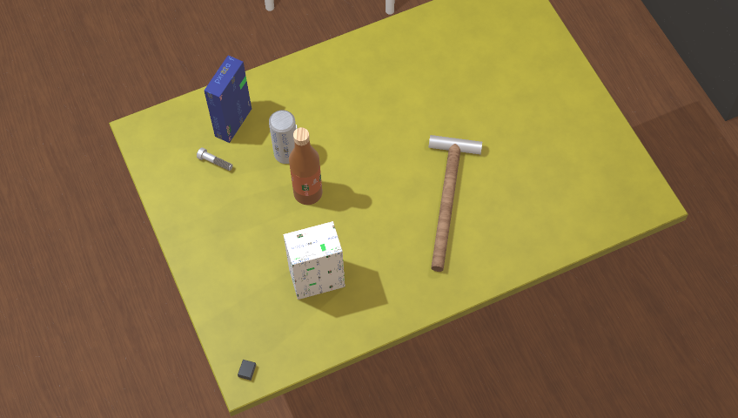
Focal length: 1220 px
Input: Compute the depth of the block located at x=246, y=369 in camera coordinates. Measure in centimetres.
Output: ~233 cm
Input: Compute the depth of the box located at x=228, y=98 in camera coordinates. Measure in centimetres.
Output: ~247 cm
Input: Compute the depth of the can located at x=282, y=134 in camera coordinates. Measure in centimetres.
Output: ~244 cm
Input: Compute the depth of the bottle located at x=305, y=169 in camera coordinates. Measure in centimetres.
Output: ~238 cm
